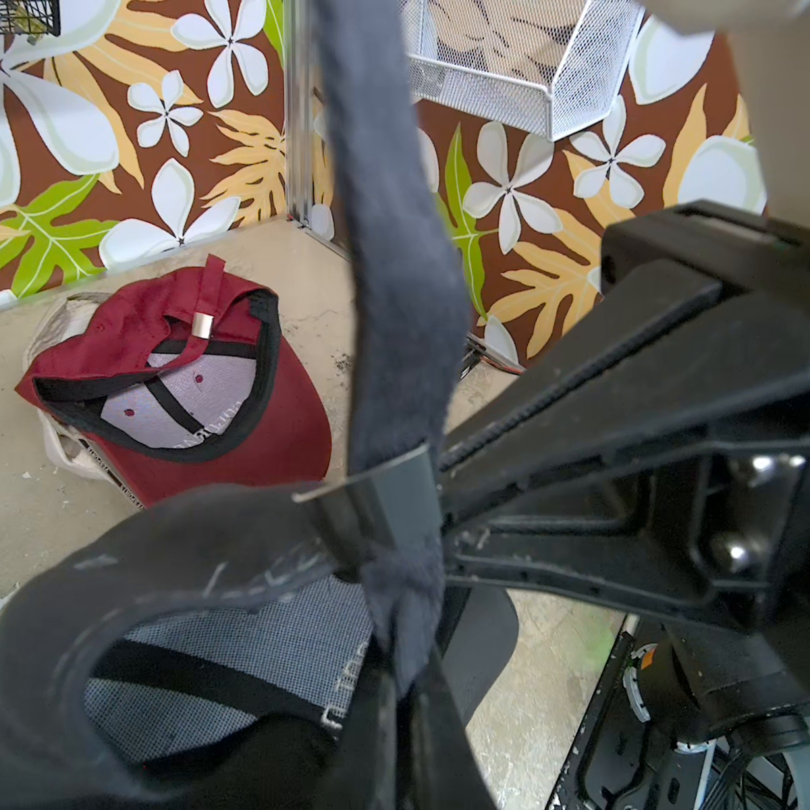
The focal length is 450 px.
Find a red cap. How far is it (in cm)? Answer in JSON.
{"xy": [181, 383], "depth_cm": 45.1}
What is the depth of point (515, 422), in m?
0.09
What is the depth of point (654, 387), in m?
0.07
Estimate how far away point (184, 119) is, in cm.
62.1
